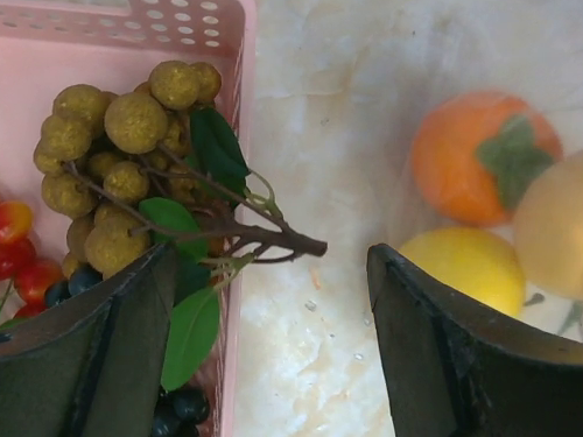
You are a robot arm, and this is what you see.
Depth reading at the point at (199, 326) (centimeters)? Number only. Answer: 18.8
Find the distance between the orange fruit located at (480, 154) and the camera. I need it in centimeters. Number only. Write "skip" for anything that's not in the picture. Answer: 24.5
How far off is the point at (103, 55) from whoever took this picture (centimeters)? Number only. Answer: 27.7
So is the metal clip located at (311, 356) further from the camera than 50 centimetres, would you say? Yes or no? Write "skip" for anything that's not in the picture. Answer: skip
